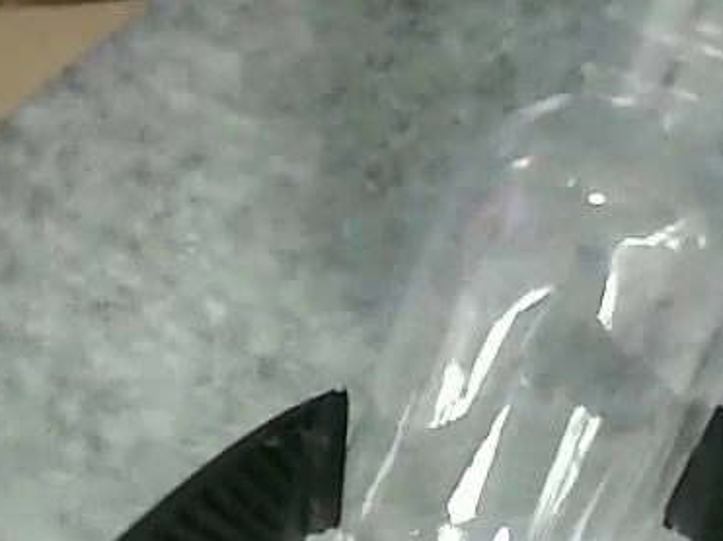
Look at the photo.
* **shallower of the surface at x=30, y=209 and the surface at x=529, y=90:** The surface at x=529, y=90.
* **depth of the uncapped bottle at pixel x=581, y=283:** 0.13 meters.
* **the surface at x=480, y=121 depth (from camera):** 0.13 meters.
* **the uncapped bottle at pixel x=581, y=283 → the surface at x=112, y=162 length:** 0.08 meters.
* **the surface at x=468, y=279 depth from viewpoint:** 0.14 meters.
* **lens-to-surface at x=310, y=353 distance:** 0.15 meters.
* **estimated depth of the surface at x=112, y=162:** 0.15 meters.
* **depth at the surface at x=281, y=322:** 0.15 meters.
